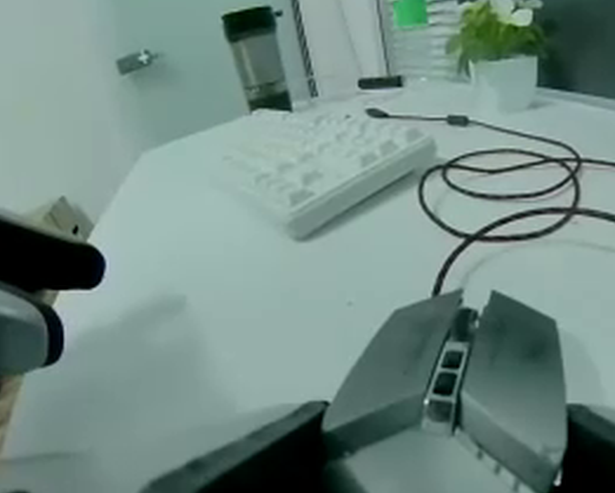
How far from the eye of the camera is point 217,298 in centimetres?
21.0

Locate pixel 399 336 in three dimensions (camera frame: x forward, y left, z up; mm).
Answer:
(115, -29, -30)

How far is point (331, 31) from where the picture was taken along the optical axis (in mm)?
1454

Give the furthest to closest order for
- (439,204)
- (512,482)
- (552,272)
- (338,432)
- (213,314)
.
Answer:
(439,204)
(213,314)
(552,272)
(338,432)
(512,482)

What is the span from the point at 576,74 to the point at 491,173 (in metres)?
0.24

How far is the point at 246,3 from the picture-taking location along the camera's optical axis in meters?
1.51

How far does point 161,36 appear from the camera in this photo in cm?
156.8

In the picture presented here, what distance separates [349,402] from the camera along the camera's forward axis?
0.334ft

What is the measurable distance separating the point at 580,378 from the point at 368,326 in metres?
0.09

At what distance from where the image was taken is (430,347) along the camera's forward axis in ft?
0.34

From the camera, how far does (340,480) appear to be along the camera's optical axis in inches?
3.51

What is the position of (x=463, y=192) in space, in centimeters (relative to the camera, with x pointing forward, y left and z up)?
(22.5, -10.4, 3.7)

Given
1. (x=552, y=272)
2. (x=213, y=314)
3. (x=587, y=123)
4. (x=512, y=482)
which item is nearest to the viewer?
(x=512, y=482)

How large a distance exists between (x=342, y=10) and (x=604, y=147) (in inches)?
58.21

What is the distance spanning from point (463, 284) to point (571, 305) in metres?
0.05

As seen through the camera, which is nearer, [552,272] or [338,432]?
[338,432]

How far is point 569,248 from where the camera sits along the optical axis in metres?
0.15

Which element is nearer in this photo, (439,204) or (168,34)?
(439,204)

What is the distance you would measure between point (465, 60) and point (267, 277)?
1.091ft

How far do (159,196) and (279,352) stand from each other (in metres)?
0.32

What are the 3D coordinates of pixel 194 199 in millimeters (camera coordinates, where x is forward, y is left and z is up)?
(371, 113, 45)

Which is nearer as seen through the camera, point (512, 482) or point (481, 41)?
point (512, 482)

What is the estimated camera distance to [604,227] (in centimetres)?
14.7
